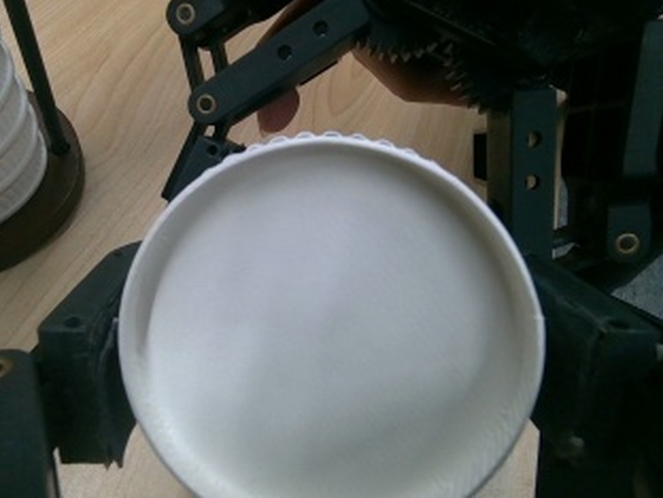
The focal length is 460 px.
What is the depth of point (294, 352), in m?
0.072
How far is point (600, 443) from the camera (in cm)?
6.6
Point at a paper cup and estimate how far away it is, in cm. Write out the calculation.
Position in the image: (330, 318)
Edge pixels: (120, 316), (540, 316)
Size in the image = 540 − 120 = 420 px
Physical size ≈ 6.3 cm
Depth = focal length × physical size ÷ size in the image = 460 × 6.3 ÷ 420 = 6.9 cm
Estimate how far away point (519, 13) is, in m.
0.095
